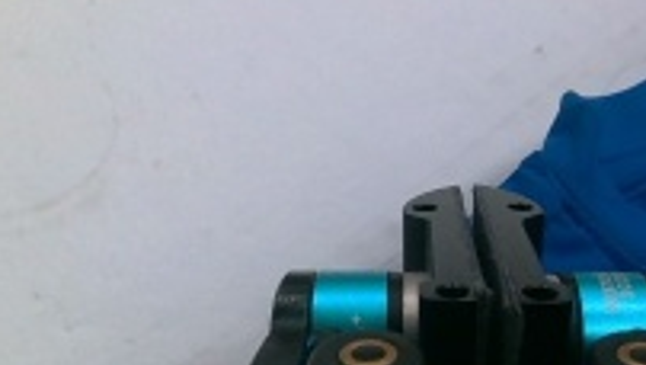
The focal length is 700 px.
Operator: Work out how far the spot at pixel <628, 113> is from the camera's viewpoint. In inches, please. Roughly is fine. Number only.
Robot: 7
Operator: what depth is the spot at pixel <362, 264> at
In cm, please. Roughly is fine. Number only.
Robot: 16
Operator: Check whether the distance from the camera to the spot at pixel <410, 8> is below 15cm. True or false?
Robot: false
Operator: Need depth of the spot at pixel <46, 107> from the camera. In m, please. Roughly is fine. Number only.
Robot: 0.18
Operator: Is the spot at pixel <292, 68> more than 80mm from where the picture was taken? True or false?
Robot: true
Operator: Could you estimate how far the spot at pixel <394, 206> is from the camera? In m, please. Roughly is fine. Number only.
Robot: 0.17
